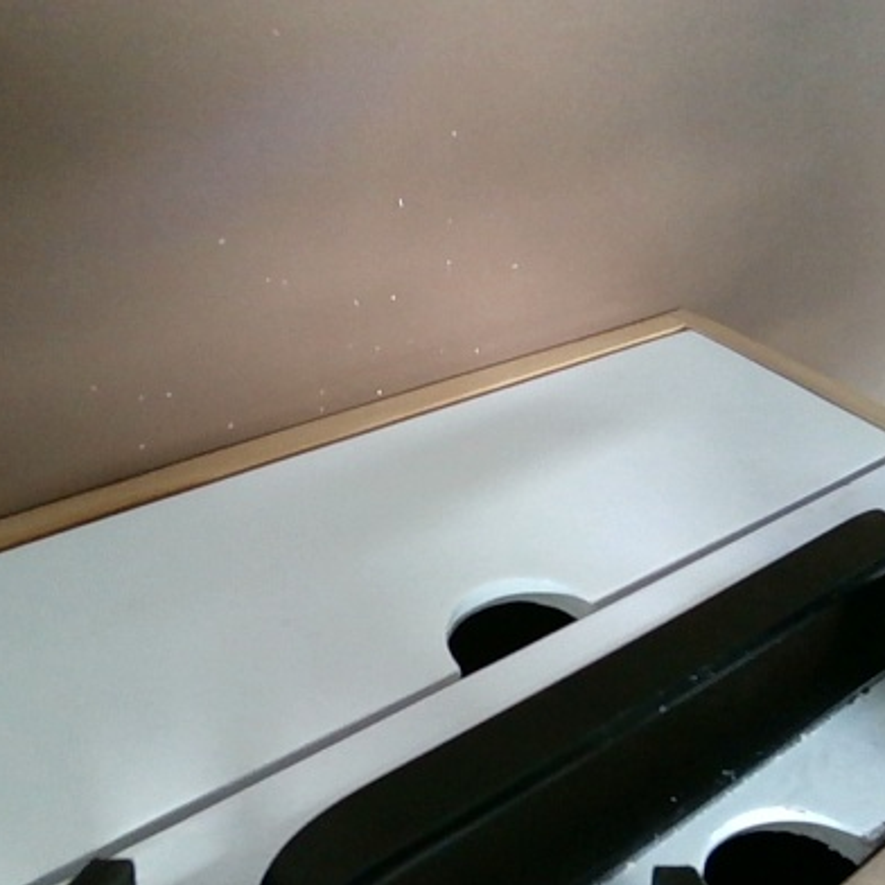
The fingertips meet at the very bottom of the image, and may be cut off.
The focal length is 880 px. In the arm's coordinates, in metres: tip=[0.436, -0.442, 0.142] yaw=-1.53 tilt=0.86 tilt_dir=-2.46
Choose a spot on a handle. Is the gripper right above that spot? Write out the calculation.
Handle: pixel (624, 757)
Going straight down, the gripper lands at: (394, 882)
Error right in the image ≈ 0.048 m
Error up in the image ≈ 0.011 m
Image right, in the arm's axes = (cos(yaw), sin(yaw)) = (cos(-1.53), sin(-1.53)) = (0.041, -0.999)
Image up, in the arm's axes = (-sin(yaw), cos(yaw)) = (0.999, 0.041)
Move = error right * image right + error up * image up = 0.048 * (0.041, -0.999) + 0.011 * (0.999, 0.041) = (0.013, -0.048) m
Target = tip + move = (0.436, -0.442) + (0.013, -0.048) = (0.449, -0.490) m
Distance to move = sqrt(0.013^2 + (-0.048)^2) = 0.050 m
Lined up (within 0.02 m)? 0.050 >= 0.02, so no
